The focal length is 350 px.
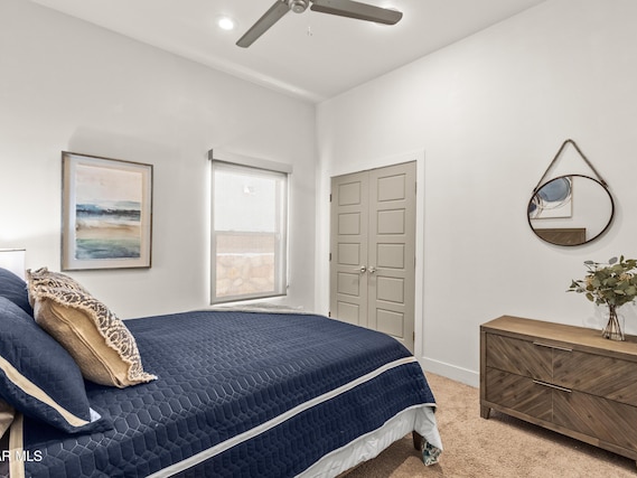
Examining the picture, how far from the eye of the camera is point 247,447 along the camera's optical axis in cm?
123

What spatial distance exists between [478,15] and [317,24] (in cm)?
127

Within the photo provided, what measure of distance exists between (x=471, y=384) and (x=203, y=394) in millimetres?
2488

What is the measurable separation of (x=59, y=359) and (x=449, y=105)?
3.25m

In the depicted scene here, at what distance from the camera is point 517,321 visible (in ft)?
8.24

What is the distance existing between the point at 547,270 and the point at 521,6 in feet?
6.56

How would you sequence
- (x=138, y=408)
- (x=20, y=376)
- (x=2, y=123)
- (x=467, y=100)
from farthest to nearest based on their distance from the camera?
(x=467, y=100)
(x=2, y=123)
(x=138, y=408)
(x=20, y=376)

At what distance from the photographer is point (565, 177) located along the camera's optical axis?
2433 millimetres

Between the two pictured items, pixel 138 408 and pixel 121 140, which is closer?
pixel 138 408

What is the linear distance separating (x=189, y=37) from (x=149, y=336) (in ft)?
8.37

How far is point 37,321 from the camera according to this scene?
1.20 m

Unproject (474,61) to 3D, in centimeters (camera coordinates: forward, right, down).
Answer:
(294, 133, -152)

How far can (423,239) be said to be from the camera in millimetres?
3301

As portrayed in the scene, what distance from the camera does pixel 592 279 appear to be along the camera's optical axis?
2.08 m

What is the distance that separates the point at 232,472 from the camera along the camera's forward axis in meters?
1.18

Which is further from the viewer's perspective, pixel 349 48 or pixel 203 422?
pixel 349 48

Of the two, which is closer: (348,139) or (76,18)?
(76,18)

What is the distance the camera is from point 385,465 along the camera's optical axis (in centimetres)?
187

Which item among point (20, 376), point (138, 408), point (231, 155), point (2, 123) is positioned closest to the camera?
point (20, 376)

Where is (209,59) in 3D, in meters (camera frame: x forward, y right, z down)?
(3.40, -1.06, -1.75)

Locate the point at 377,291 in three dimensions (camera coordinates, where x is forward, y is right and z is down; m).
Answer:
(3.75, 0.65, 0.57)

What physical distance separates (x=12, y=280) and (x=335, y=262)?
10.0 feet

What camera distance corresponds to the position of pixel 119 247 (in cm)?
296
